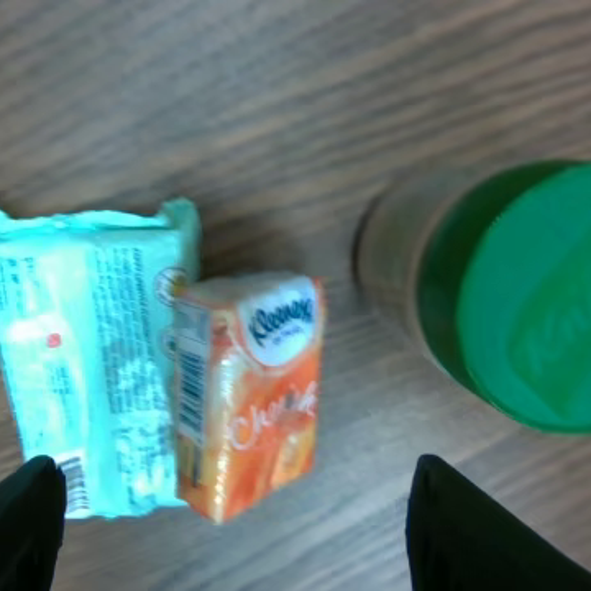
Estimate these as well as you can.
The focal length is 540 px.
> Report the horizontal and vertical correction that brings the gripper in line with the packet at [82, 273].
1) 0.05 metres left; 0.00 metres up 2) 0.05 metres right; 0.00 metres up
1
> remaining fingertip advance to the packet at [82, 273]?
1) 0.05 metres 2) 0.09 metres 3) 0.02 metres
2
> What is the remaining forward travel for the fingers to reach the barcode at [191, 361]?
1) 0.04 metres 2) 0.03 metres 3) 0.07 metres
3
